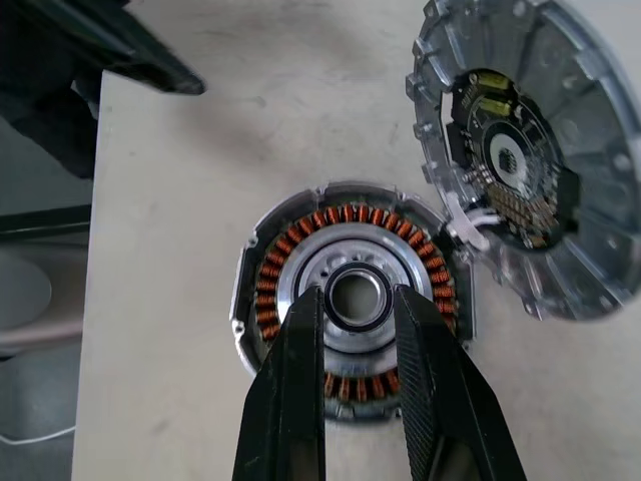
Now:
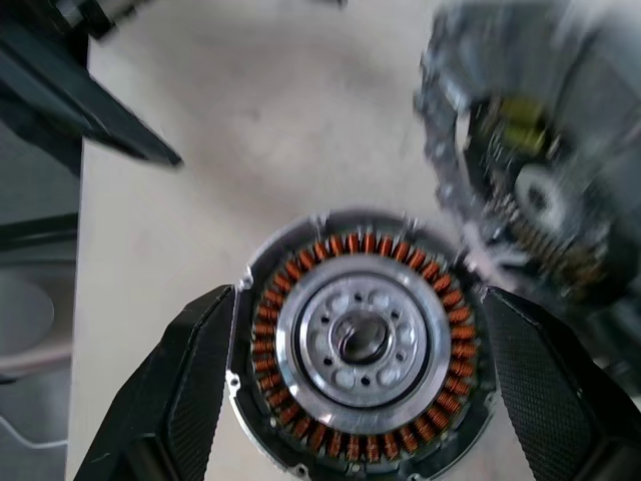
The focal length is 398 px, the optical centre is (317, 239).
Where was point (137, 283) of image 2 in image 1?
[149, 246]
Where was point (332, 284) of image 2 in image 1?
[328, 247]
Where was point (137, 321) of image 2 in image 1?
[149, 280]
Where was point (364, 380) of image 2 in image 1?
[355, 330]
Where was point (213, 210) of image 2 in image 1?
[220, 184]
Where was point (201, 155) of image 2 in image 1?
[209, 135]
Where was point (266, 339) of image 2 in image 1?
[268, 294]
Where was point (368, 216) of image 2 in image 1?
[361, 191]
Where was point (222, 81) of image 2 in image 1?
[230, 69]
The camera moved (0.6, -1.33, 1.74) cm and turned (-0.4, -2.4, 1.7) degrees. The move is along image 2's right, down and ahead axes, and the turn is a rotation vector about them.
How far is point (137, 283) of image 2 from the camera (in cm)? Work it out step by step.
Match in image 1: (149, 246)
Lens distortion: small
With the camera's turn undone = (149, 246) rotated by (0.4, 2.4, -1.7) degrees = (169, 248)
Shift in y = 248 - 283 = -35 px
Pixels from centre = 248 - 239 = 9 px
Depth = (focal length · move down - pixels from centre · move ahead) / shift = (398 · (-1.33) - 9 · 1.74) / (-35) = (-529.34 - 15.66) / (-35) = -545 / (-35) = 15.6 cm
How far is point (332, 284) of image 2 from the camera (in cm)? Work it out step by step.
Match in image 1: (328, 247)
Lens distortion: small
With the camera's turn undone = (328, 247) rotated by (0.4, 2.4, -1.7) degrees = (345, 244)
Shift in y = 244 - 284 = -40 px
Pixels from centre = 244 - 239 = 5 px
Depth = (focal length · move down - pixels from centre · move ahead) / shift = (398 · (-1.33) - 5 · 1.74) / (-40) = (-529.34 - 8.7) / (-40) = -538.04 / (-40) = 13.5 cm
